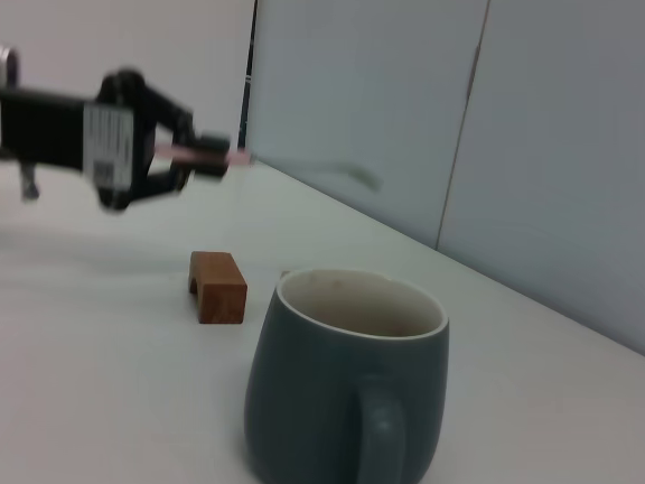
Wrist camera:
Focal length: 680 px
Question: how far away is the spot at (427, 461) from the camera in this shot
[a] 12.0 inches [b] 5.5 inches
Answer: a

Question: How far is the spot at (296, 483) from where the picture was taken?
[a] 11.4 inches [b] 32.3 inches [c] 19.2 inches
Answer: a

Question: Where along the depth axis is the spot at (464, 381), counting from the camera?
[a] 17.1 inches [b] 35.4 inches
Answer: a

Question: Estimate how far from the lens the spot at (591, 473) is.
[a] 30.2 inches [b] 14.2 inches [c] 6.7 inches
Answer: b

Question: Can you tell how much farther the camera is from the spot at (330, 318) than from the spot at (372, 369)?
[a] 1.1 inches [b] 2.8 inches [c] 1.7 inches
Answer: b

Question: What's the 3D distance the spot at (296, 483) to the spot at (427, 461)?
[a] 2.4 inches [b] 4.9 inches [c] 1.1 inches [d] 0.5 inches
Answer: a

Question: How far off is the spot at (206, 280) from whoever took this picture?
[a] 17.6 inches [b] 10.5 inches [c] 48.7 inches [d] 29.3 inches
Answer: a

